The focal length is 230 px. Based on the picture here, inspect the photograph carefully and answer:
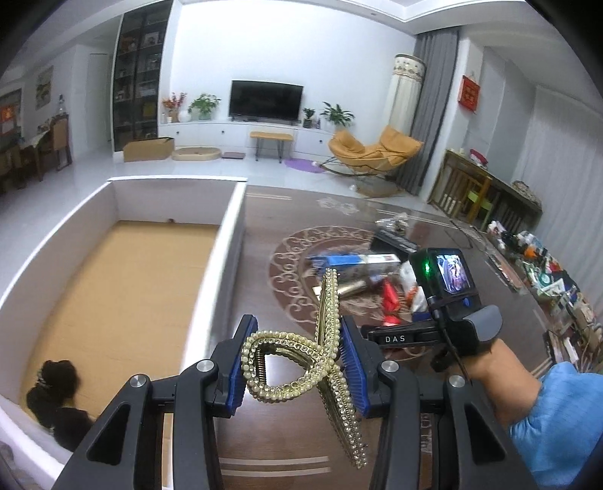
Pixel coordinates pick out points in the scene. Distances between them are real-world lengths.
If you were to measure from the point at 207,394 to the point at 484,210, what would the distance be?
2.664 metres

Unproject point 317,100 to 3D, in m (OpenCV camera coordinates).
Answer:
(0.214, -1.914, 2.678)

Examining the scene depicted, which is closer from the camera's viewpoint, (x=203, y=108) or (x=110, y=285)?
(x=110, y=285)

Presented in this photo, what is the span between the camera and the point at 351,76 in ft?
8.204

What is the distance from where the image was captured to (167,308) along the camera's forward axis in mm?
264

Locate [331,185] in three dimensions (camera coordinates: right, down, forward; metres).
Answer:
(0.298, -0.586, 2.253)

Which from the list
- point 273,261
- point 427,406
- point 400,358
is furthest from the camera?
point 273,261

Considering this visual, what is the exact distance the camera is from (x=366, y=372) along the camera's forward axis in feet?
0.246

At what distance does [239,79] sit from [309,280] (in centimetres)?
312.1

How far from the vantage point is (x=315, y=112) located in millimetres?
2777

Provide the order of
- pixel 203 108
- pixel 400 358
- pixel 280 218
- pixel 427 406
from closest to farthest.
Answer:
pixel 427 406
pixel 400 358
pixel 280 218
pixel 203 108

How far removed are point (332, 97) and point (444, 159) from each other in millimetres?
1616

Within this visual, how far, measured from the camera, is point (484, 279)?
1.497ft

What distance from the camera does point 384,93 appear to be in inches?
103.22

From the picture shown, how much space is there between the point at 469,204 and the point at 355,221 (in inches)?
89.14

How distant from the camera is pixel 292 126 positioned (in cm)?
275.0

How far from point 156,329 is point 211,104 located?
3136 millimetres

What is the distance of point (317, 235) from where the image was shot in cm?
46.0

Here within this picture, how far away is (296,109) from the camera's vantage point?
2.711 metres

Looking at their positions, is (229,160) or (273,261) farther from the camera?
(229,160)

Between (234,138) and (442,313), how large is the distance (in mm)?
3024

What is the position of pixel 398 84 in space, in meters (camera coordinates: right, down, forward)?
(1.279, -2.130, 2.380)

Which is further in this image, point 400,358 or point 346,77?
point 346,77
